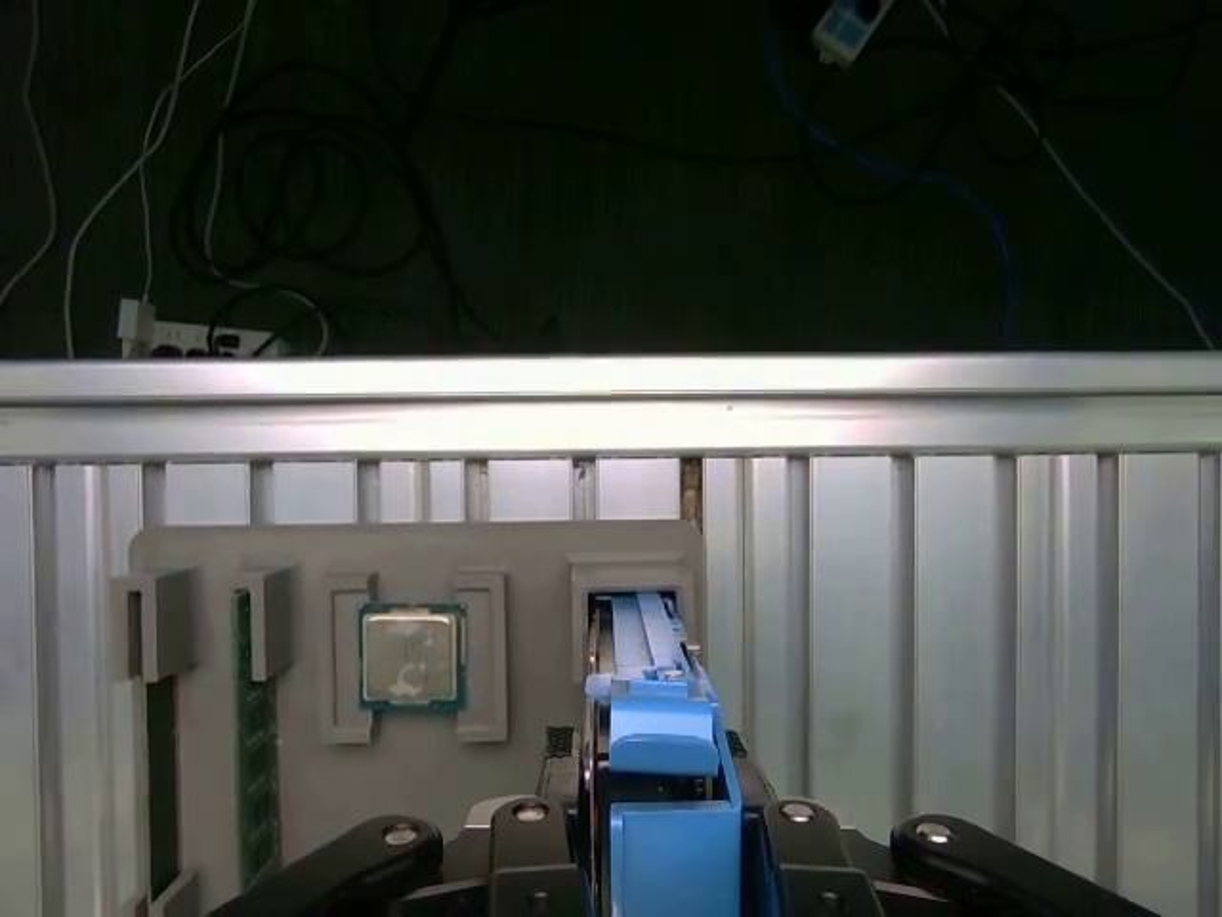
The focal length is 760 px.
Splitting the image with a vertical line between the CPU and the disk, is the CPU in the right or left part?

Left

Someone directly behind the camera, looking where it looks, wants to face the CPU. Should they turn left or right?

Left

